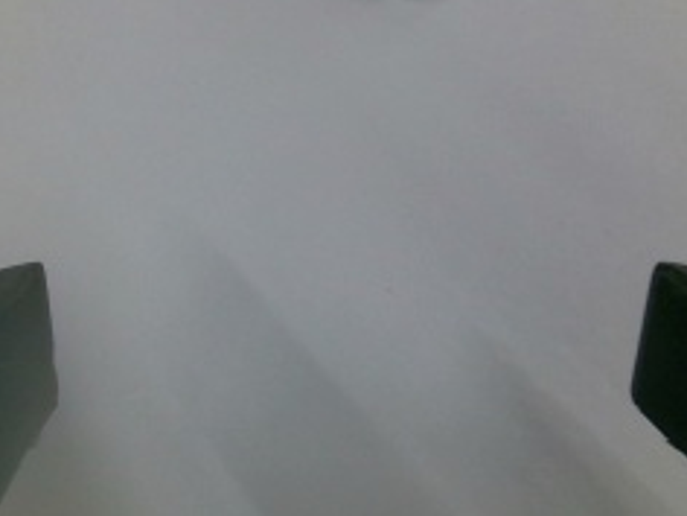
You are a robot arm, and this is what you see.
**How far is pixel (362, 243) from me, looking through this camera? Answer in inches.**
5.6 inches.

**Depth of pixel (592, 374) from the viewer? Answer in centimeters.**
12.8 centimeters.

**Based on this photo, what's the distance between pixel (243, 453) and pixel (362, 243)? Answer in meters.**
0.051 meters.

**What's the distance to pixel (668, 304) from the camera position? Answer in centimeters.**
9.0 centimeters.

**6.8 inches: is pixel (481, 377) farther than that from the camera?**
No.

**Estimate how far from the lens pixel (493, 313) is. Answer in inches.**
5.3 inches.

